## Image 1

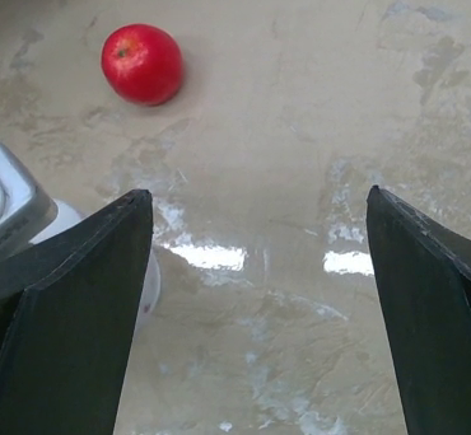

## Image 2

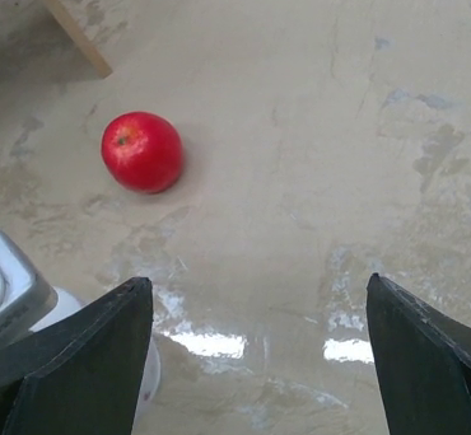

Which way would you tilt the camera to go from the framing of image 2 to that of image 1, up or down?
Down
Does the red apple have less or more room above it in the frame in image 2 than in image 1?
More
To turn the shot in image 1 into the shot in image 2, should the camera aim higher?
Yes
